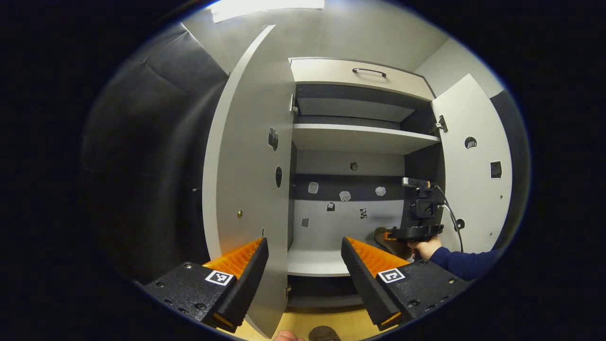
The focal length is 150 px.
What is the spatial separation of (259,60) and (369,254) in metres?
0.257

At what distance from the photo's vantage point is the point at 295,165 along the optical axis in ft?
1.775

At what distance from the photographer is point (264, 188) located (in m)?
0.182

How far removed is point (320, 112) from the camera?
1.839ft

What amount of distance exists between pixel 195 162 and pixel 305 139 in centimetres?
45.5

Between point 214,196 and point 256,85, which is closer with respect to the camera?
point 214,196

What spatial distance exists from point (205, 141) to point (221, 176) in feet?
2.022

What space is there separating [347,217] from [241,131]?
0.515m

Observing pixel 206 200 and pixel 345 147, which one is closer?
pixel 206 200

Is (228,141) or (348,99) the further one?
(348,99)

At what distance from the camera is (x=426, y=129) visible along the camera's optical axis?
354mm

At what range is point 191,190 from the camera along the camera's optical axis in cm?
47.3

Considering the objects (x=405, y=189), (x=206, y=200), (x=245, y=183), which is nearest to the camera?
(x=206, y=200)

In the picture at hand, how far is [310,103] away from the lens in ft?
1.604

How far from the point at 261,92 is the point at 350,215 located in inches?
20.63

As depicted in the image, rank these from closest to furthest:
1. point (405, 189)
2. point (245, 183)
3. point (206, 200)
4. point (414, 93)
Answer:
point (206, 200)
point (245, 183)
point (414, 93)
point (405, 189)

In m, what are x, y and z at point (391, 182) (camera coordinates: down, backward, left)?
(0.043, -0.518, -0.346)

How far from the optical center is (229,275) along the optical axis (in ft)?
0.206

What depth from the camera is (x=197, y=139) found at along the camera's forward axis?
51.5cm

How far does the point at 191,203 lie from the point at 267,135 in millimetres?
510

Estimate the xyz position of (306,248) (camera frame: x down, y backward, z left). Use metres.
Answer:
(0.337, -0.523, -0.015)

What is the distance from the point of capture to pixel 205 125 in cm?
55.9

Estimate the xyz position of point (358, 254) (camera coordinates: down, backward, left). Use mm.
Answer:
(77, -103, -46)
